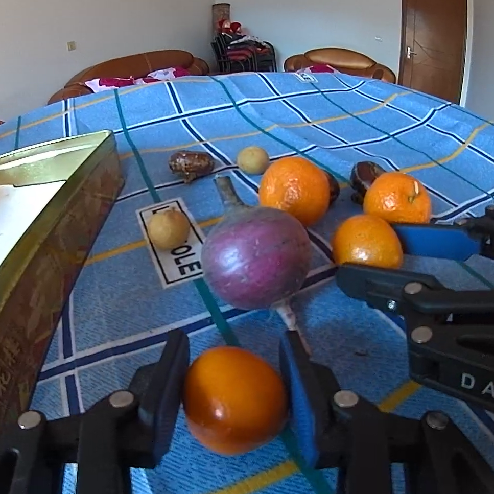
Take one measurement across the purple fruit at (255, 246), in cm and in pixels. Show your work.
Actual size ≈ 4.6 cm
Edge pixels: (207, 237), (311, 257)
Apparent size = sqrt((311 - 207)^2 + (257 - 237)^2) = 106 px
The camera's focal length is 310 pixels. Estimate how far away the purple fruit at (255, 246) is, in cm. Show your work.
Distance from the camera = focal length * actual size / apparent size = 310 * 4.6 / 106 = 13.5 cm
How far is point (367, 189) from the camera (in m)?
0.20
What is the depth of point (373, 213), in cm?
17.8
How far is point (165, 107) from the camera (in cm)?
37.7
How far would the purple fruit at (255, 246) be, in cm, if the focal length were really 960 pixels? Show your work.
Distance from the camera = focal length * actual size / apparent size = 960 * 4.6 / 106 = 41.7 cm
